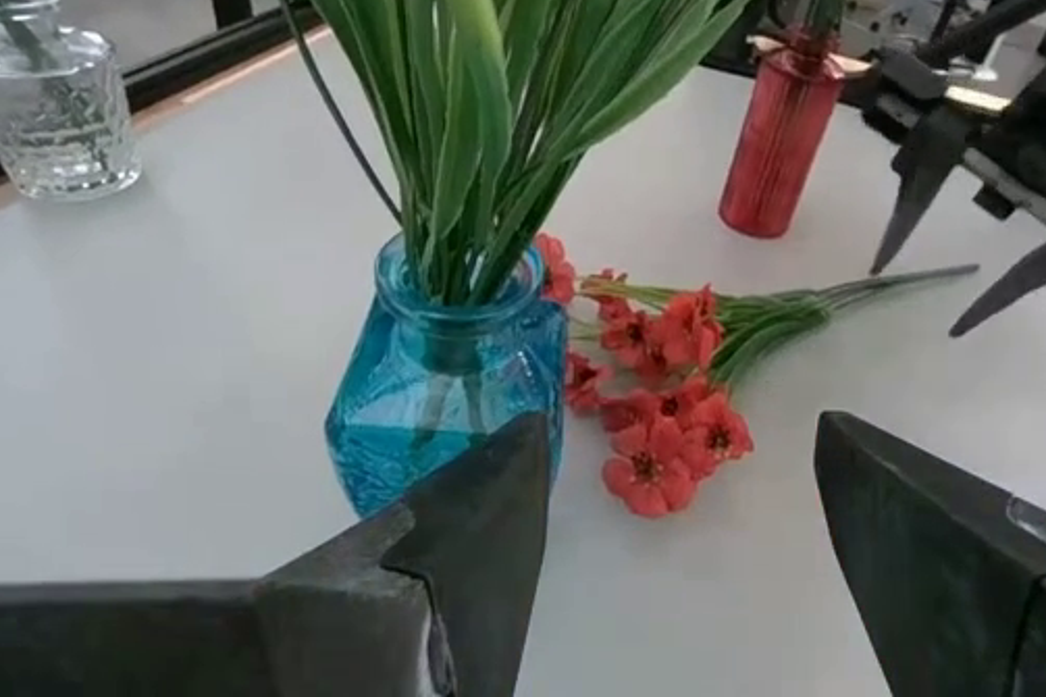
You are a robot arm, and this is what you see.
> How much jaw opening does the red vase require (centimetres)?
4.9
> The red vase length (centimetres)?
11.7
